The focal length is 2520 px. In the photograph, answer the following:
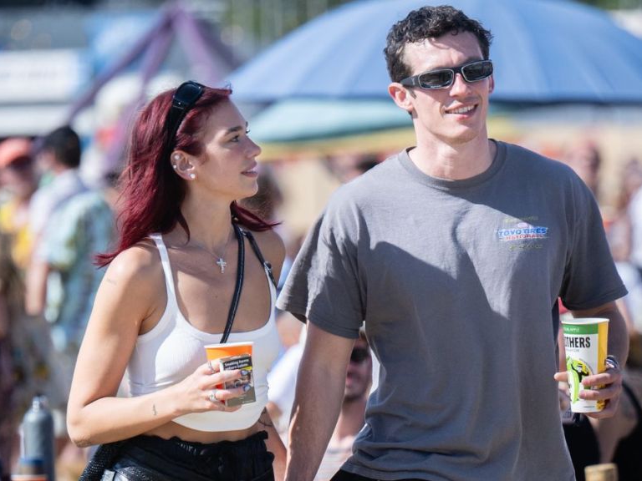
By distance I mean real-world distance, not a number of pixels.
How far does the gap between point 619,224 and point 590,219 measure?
575 inches

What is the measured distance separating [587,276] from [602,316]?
19 cm

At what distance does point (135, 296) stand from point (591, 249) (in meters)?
1.34

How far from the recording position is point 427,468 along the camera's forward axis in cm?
653

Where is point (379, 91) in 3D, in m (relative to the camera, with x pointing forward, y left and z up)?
(13.62, -0.31, 0.81)

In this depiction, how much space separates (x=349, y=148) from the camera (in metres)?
25.7

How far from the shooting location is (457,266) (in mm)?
6596

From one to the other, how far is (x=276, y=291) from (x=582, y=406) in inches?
47.3

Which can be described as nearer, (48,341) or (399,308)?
(399,308)

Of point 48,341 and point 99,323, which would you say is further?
point 48,341

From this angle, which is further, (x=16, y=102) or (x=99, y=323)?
(x=16, y=102)

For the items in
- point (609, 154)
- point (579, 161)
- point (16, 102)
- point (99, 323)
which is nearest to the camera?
point (99, 323)

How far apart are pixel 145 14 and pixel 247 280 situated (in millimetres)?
40230

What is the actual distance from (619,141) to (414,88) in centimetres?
3870

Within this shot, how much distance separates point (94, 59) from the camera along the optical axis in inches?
1850

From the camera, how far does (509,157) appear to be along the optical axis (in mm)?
6920

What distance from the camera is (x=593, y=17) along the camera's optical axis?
15165 mm

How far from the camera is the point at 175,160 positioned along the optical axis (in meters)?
7.03

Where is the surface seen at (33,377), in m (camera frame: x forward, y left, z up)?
(13.94, 1.60, -0.76)

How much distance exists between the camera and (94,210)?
1502 centimetres

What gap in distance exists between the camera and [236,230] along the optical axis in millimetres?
7505

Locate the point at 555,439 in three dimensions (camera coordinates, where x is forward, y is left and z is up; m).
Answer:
(6.76, -0.63, -0.54)

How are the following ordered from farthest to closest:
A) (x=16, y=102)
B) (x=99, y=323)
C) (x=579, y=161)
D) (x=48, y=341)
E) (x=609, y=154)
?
(x=16, y=102) → (x=609, y=154) → (x=579, y=161) → (x=48, y=341) → (x=99, y=323)
